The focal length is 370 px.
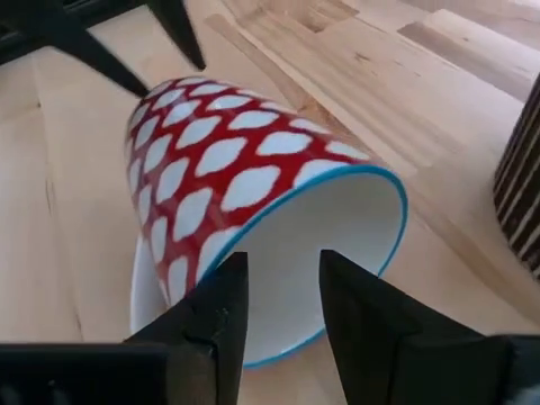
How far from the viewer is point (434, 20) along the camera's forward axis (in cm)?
27.8

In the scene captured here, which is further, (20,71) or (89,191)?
(20,71)

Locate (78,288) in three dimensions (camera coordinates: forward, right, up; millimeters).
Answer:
(183, -100, -45)

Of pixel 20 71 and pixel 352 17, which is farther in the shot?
pixel 20 71

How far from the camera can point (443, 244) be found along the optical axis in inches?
6.66

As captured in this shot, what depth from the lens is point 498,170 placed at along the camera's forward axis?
0.176 meters

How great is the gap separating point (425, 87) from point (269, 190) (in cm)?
18.9

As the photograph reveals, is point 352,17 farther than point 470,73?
Yes

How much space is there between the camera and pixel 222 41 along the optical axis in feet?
1.015

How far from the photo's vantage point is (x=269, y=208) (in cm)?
8.7

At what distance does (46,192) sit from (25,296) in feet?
0.245

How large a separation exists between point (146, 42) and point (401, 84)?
230 mm

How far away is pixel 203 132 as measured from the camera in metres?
0.113

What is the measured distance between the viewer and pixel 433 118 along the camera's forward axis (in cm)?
21.7

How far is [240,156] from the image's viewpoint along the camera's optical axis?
10.0 centimetres

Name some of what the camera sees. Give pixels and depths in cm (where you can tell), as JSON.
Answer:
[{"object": "glossy glazed mug", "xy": [221, 180]}, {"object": "desk", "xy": [367, 68], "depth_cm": 25.5}]

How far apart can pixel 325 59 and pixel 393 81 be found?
0.054 meters

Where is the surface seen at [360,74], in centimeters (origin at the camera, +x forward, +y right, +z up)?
(25.2, 6.1, 8.7)
